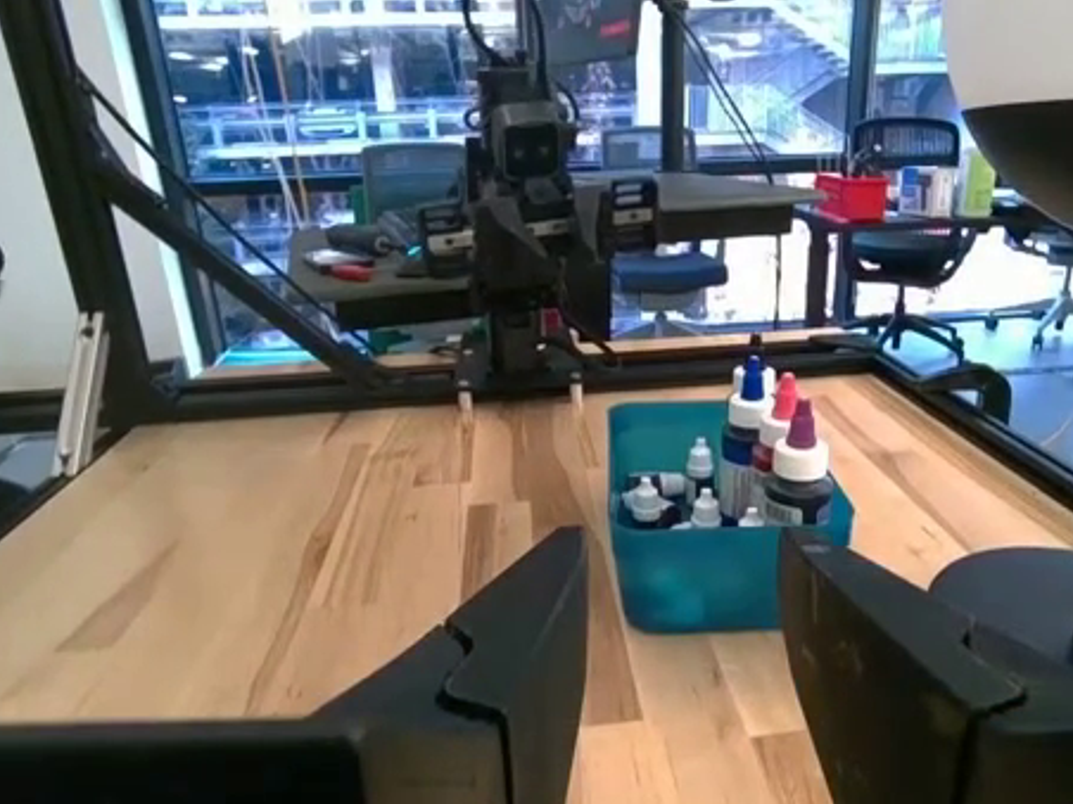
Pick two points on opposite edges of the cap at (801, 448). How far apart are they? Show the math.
Actual size: about 4.1 cm
Edges: (801, 399), (801, 480)
Apparent size = 480 - 399 = 81 px
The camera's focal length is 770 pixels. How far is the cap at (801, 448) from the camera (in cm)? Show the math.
Distance = focal length * actual size / apparent size = 770 * 4.1 / 81 = 39.0 cm
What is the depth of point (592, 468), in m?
0.600
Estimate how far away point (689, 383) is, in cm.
77.6
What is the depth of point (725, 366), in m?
0.785
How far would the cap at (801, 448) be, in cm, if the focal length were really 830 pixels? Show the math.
Distance = focal length * actual size / apparent size = 830 * 4.1 / 81 = 42.0 cm
